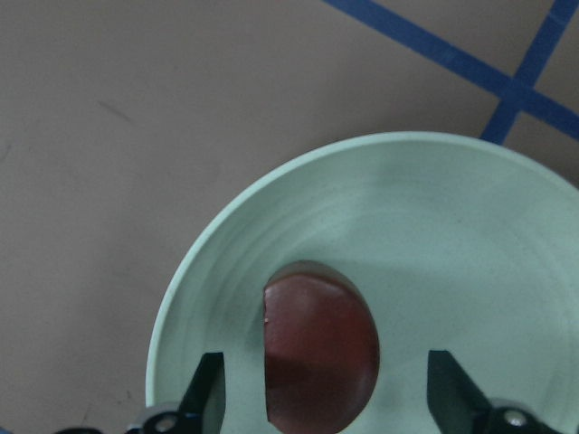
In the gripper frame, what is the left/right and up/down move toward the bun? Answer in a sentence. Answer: For a straight-on approach to the bun, shift the end effector 0.001 m left and 0.009 m up.
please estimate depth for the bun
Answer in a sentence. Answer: The distance between the lens and the bun is 0.154 m.
